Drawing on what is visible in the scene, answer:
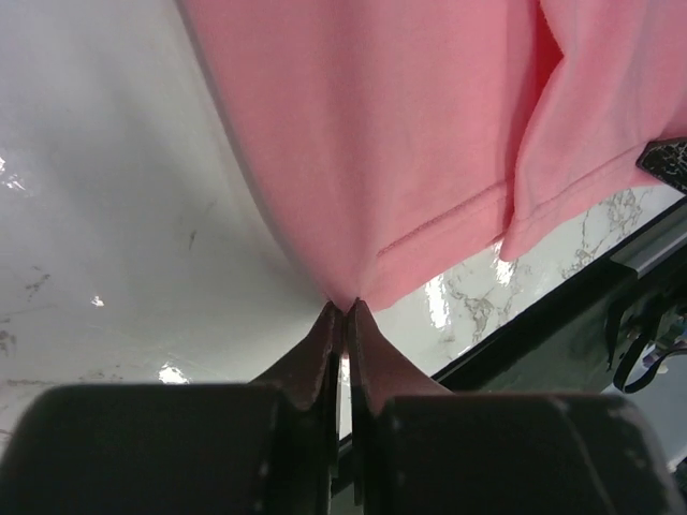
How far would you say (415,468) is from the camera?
1.19 inches

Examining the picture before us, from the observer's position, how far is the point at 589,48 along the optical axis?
6.02 inches

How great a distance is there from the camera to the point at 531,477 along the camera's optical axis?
0.030 metres

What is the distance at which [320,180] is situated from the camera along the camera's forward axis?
12.6 cm

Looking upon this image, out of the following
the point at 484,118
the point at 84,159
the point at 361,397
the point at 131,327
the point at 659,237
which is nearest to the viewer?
the point at 361,397

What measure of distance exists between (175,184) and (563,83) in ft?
0.447

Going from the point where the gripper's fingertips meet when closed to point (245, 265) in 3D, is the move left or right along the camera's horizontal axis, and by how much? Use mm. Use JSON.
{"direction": "left", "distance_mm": 31}

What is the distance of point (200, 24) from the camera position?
0.094m

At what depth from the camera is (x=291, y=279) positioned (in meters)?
0.141

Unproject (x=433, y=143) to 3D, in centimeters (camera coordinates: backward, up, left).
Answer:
(-14.2, 3.9, -2.8)

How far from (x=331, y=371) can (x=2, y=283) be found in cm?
8.2

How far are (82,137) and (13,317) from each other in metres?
0.049

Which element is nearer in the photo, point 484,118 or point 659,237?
point 484,118

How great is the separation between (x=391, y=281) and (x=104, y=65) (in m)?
0.110

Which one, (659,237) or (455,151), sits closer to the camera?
(455,151)

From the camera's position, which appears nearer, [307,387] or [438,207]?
[307,387]

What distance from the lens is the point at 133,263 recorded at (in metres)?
0.112

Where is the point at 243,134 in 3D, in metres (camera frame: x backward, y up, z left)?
(-0.110, 0.033, 0.028)

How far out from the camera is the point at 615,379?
333 millimetres

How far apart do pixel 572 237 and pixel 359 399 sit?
19.2cm

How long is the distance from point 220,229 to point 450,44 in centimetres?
8.9

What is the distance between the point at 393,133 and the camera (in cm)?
13.0

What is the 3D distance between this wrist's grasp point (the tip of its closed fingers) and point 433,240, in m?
0.043

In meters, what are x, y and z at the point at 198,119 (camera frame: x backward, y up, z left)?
(-0.105, 0.035, 0.038)

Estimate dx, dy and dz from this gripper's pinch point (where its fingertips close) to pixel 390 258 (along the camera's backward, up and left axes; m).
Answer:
(-0.004, 0.019, -0.016)

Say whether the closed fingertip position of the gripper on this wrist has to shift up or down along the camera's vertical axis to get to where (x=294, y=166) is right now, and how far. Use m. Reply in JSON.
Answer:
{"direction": "up", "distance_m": 0.045}

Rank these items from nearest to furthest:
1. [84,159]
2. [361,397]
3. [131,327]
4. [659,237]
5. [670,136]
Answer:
[361,397] < [84,159] < [131,327] < [670,136] < [659,237]
